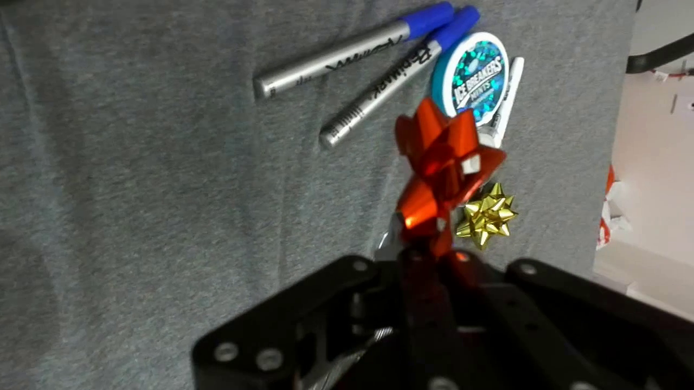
Question: Work out how far the spot at 648,207 is from the camera's viewpoint. I need it in m.
Answer: 1.680

Question: What is the true 3D distance from the shiny red ribbon bow at 446,168 to the mint tin at 477,78 (m)?
Answer: 0.251

Question: Of the loose gold bow at 487,215 and the mint tin at 477,78, which has the smaller depth?
Answer: mint tin

Question: Please verify whether the lens is less than 0.1 metres from the spot at 263,118. (yes/no)
Answer: no

